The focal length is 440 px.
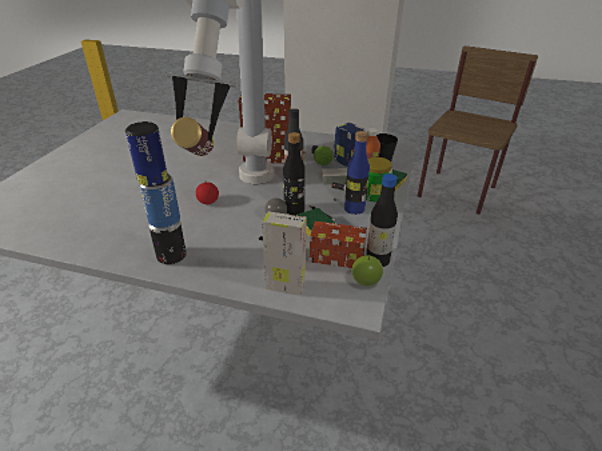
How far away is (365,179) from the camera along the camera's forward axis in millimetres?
1205

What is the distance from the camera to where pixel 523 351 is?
6.220 feet

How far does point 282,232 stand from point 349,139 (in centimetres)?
64.5

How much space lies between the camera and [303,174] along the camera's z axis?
1.195 meters

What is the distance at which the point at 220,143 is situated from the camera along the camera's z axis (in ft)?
5.414

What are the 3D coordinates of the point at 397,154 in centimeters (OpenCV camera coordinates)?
(33.9, -25.1, 158.2)

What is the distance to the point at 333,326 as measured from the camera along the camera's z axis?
935mm

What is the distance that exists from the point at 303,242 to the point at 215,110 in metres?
0.315

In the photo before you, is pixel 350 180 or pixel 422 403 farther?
pixel 422 403

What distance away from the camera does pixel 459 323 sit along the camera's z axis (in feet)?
6.643

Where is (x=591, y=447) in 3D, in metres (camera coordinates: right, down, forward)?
(1.029, 0.787, 1.548)

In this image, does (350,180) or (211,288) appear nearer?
(211,288)

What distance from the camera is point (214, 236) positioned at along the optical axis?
1.171 m

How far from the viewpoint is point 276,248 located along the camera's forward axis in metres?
0.928

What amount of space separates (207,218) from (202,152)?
0.409 metres

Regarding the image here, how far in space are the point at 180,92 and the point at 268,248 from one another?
0.351 meters
